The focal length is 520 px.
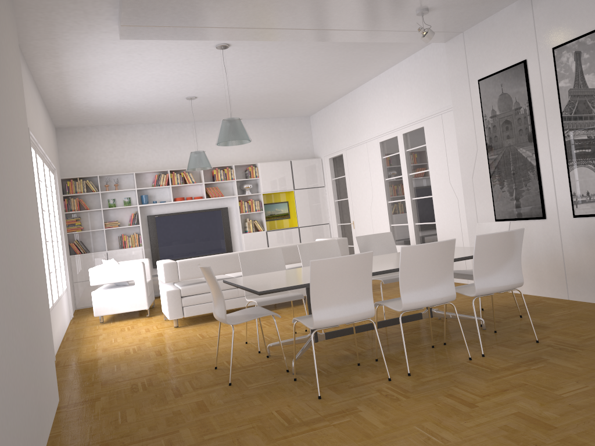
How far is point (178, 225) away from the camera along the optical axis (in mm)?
10563

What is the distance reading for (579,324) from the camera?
4503 millimetres

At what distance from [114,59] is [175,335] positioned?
11.7 feet

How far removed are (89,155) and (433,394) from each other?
8822 millimetres

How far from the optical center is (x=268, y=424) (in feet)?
10.2

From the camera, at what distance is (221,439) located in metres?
2.97

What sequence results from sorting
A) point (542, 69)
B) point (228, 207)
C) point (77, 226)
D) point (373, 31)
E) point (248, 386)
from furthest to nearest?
1. point (228, 207)
2. point (77, 226)
3. point (373, 31)
4. point (542, 69)
5. point (248, 386)

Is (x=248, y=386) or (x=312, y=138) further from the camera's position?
(x=312, y=138)

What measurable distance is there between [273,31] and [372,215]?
472 cm

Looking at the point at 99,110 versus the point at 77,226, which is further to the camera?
the point at 77,226

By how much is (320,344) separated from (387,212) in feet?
15.3

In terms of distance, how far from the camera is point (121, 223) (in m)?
10.3

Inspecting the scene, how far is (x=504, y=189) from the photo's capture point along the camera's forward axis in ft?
20.3

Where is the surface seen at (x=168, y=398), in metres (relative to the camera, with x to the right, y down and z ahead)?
(-0.95, 1.38, 3.82)

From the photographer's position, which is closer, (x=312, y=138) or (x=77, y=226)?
(x=77, y=226)

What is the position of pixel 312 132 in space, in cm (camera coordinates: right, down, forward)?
(35, -183, 1185)

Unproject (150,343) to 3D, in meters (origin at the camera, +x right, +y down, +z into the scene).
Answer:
(-1.66, 1.49, 5.83)

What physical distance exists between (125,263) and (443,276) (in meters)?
6.10

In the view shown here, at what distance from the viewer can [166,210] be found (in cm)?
1057

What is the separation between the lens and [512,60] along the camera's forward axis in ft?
19.3

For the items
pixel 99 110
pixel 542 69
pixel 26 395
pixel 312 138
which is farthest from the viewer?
pixel 312 138

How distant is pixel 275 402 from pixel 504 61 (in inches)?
185

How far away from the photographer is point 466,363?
3800 mm
